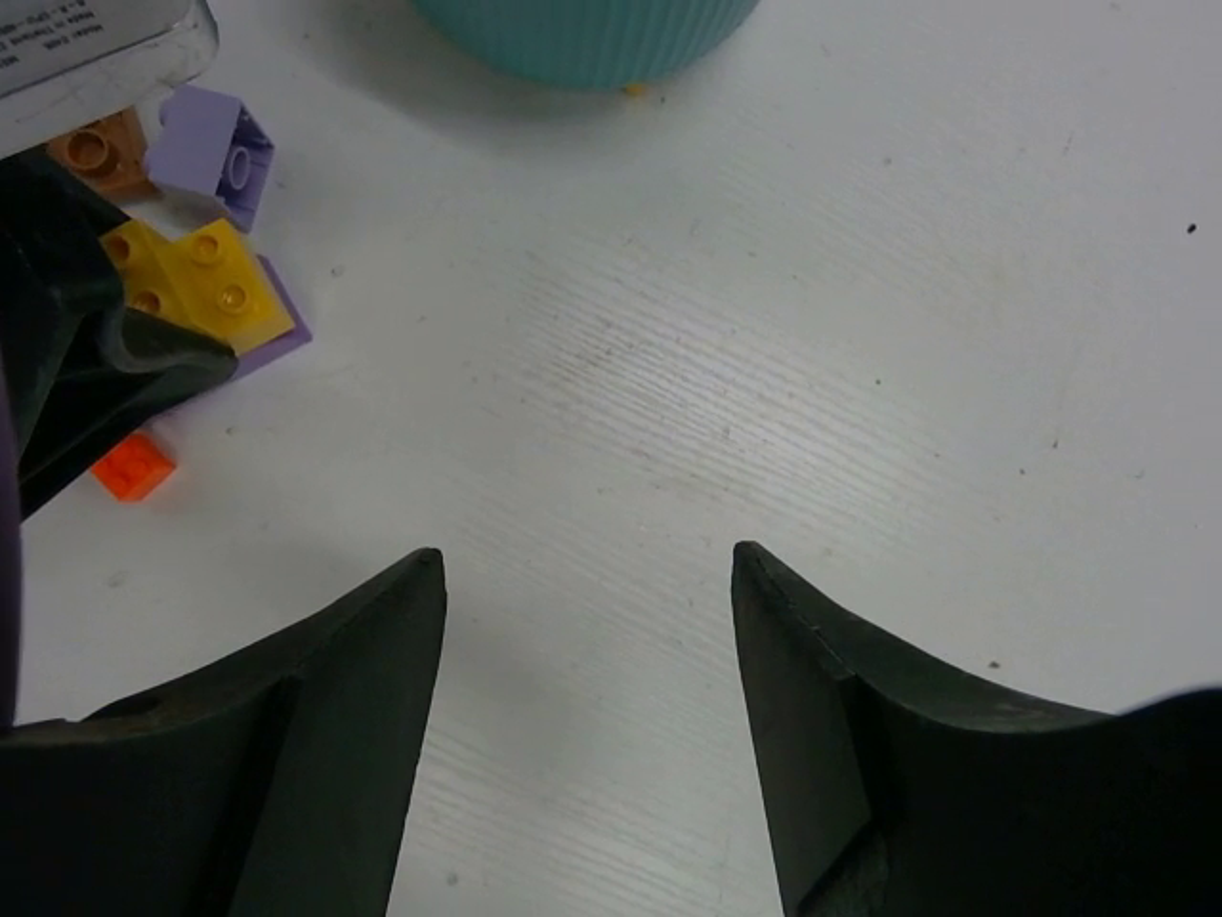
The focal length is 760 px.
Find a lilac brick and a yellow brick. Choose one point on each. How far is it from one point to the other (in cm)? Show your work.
Lilac brick: pixel (210, 157), depth ≈ 22.2 cm
Yellow brick: pixel (201, 281), depth ≈ 21.1 cm
Gap in the image plane ≈ 4.0 cm
Depth gap = 22.2 − 21.1 = 1.1 cm
Straight-line distance = √(gap in the image plane² + depth gap²) = √(4.0² + 1.1²) = 4.1 cm
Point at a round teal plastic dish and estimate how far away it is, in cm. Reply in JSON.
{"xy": [562, 42], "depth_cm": 21.7}
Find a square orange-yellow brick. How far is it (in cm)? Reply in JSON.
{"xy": [134, 467], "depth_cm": 23.4}
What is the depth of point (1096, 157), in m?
0.29
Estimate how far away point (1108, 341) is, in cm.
29.0
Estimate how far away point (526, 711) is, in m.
0.26
